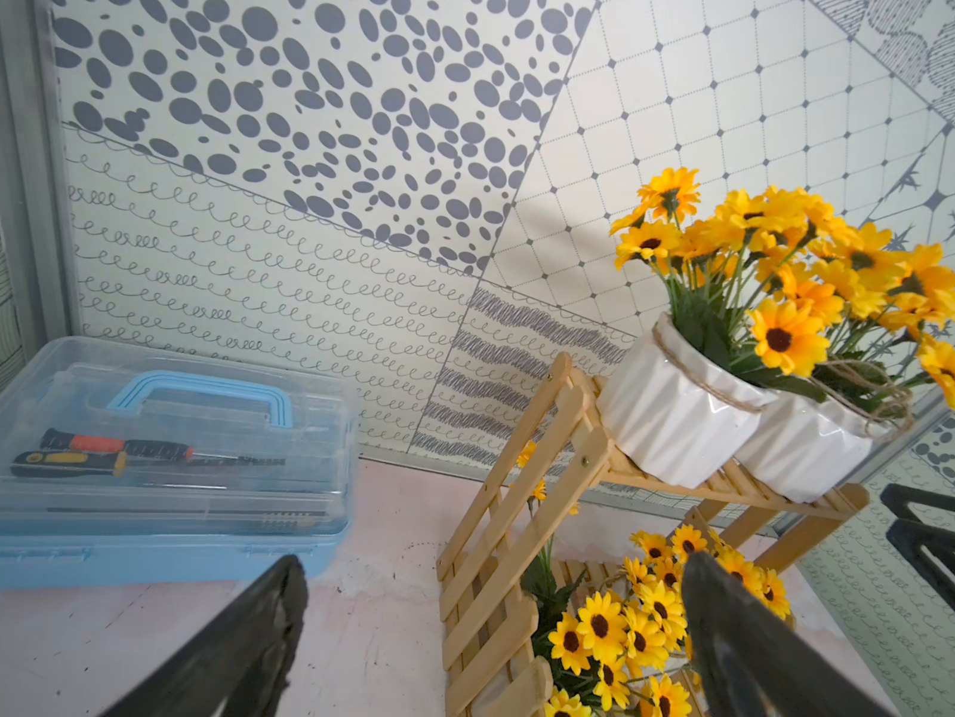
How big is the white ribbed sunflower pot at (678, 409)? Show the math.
Actual size ~ 7.7 cm
Edge pixels: (637, 464), (712, 363)
Size in pixels = sqrt((712 - 637)**2 + (464 - 363)**2) = 126 px
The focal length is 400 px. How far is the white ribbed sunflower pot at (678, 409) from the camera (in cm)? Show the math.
Distance from the camera = focal length * actual size / size in pixels = 400 * 7.7 / 126 = 24.4 cm
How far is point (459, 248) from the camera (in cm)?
43.4
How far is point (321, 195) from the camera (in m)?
0.39
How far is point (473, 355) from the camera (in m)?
0.51
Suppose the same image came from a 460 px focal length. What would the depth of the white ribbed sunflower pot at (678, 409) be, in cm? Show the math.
Distance from the camera = focal length * actual size / size in pixels = 460 * 7.7 / 126 = 28.1 cm
